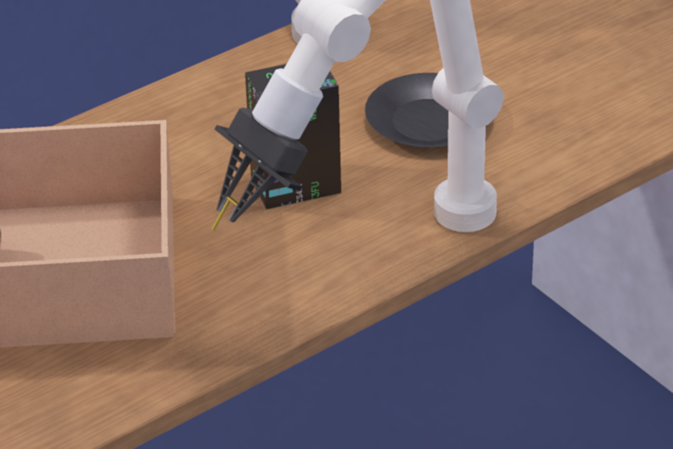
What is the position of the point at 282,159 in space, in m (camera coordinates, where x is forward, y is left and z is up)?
(2.319, 0.058, 0.070)

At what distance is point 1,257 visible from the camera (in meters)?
2.589

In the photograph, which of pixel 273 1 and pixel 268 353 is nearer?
pixel 268 353

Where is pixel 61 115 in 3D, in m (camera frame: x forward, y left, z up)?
(4.080, 0.523, 0.207)

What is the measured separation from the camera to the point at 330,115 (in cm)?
259.8

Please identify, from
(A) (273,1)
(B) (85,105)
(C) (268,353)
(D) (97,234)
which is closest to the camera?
(C) (268,353)

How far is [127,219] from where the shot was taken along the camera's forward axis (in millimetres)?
2641

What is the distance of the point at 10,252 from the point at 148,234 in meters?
0.168

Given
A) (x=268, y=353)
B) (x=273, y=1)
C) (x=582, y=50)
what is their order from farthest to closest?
1. (x=273, y=1)
2. (x=582, y=50)
3. (x=268, y=353)

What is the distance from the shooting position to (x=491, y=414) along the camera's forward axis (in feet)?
11.228

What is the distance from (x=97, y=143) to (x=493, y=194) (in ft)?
1.592

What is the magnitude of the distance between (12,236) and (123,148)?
6.82 inches

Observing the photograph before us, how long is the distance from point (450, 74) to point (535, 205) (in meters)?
0.253

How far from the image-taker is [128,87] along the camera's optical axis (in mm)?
4148

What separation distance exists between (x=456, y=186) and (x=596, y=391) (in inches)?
37.93

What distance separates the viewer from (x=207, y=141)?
9.082ft

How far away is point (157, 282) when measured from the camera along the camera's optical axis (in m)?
2.422

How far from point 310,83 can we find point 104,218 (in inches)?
17.27

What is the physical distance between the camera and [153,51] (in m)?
4.242

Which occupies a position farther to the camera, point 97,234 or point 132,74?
point 132,74

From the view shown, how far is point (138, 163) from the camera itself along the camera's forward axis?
2.631 metres

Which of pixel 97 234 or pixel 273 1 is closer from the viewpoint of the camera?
pixel 97 234

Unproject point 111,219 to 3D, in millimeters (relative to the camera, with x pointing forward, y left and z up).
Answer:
(2641, 276, 6)
